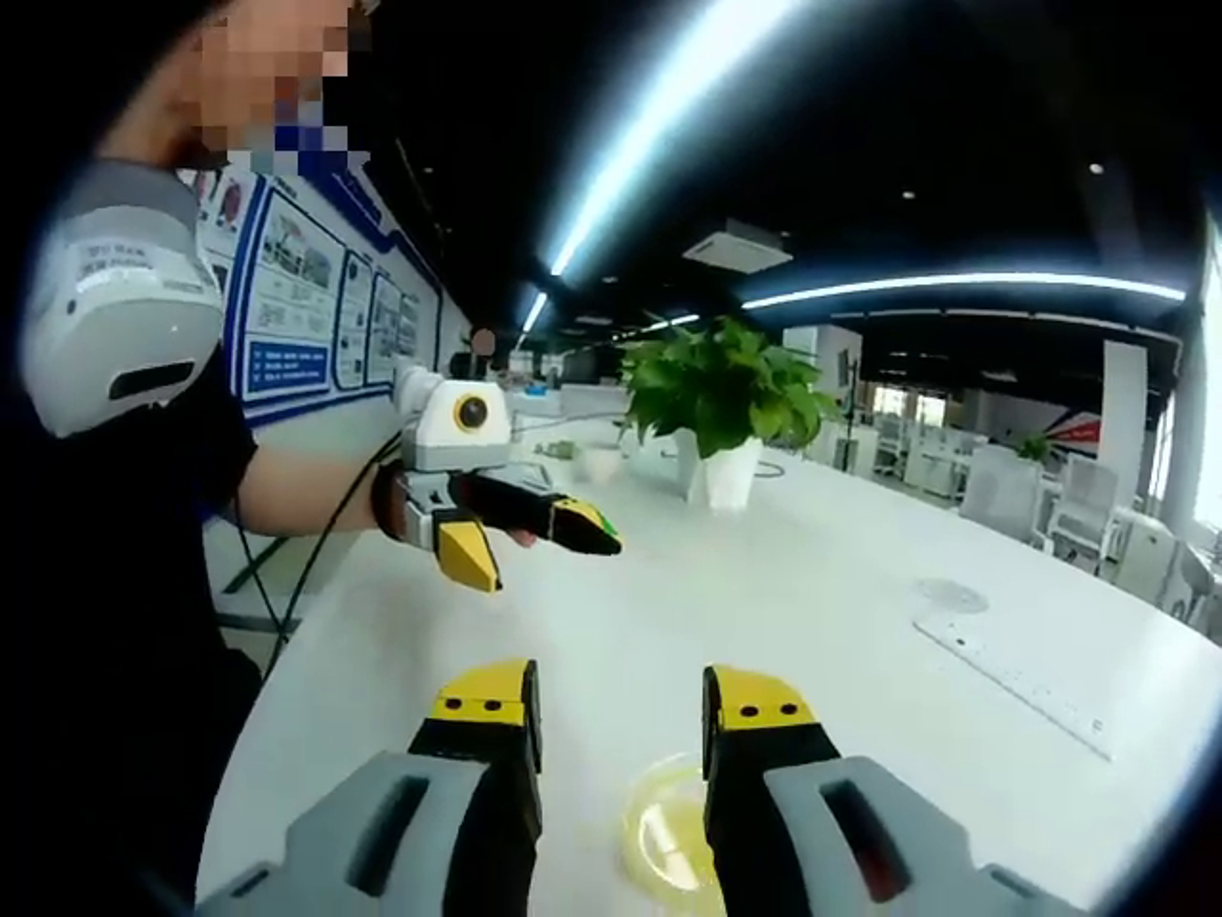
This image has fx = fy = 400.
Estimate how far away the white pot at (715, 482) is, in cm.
70.8
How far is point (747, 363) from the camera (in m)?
0.54
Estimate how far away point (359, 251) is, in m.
2.30
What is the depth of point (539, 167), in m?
2.60
